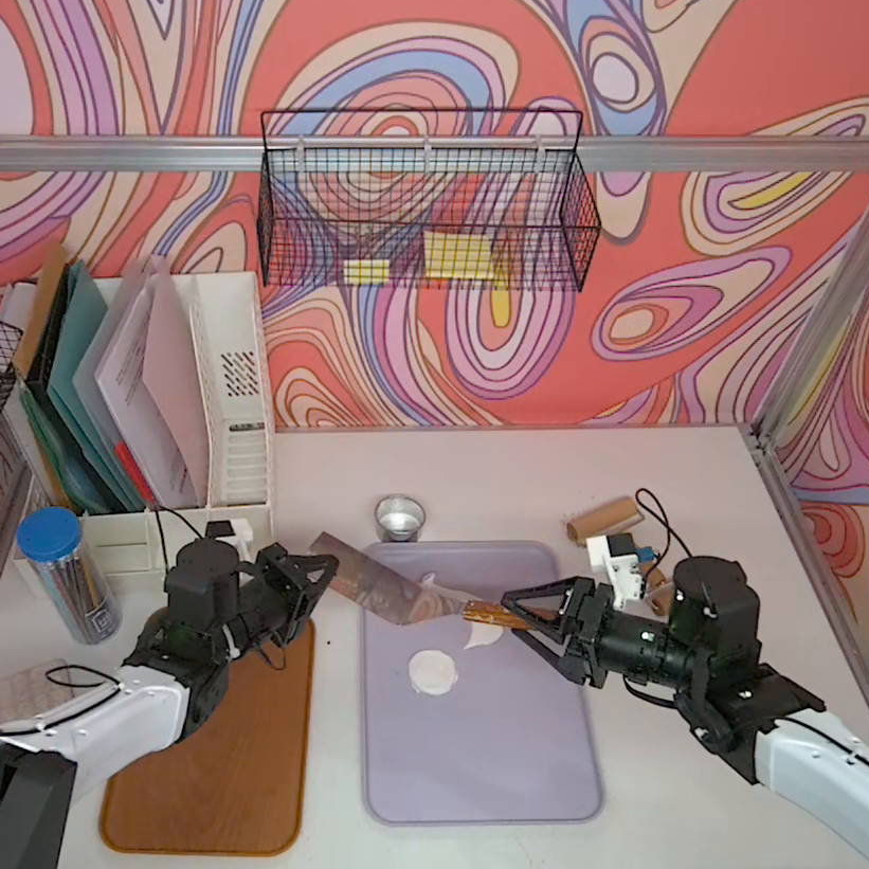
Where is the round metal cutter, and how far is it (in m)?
(398, 516), 1.113 m
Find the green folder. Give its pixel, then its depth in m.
(101, 485), 0.974 m
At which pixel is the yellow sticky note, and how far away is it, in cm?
(447, 254), 91.7 cm
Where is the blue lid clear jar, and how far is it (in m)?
(73, 581), 0.893 m
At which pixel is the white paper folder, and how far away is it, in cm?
(148, 381), 85.9 cm
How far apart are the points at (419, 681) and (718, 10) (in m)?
0.813
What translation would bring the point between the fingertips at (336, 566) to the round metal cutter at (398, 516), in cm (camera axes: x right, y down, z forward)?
8.1, -5.4, 24.0
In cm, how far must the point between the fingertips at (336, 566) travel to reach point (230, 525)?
12.6
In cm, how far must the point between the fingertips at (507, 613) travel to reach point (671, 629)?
16.7
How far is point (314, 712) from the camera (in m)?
0.929
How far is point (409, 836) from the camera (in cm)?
84.1
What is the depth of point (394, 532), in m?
1.098
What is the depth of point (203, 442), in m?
1.074
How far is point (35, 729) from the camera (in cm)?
51.3
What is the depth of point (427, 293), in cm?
109.3
